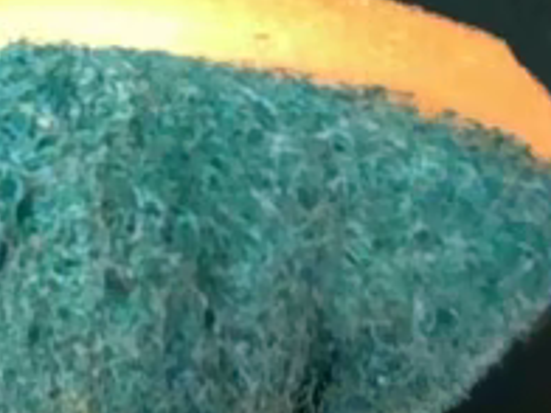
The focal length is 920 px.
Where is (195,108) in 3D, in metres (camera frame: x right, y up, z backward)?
(-0.005, 0.006, -0.057)

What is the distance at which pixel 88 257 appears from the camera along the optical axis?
5.7 centimetres

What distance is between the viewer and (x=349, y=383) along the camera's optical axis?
6.7cm

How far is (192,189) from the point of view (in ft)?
0.191

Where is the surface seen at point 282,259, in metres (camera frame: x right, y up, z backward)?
(0.000, -0.003, -0.061)

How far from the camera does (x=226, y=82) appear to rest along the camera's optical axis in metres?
0.058

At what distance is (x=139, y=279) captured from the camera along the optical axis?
0.058m

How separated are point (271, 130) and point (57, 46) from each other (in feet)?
0.048

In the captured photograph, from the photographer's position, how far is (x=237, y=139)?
58mm

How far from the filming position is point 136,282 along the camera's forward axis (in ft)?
0.190

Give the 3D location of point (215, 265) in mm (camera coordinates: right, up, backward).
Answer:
(-4, -4, -59)

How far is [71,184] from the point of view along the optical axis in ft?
0.186

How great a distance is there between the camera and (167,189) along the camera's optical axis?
0.058 m
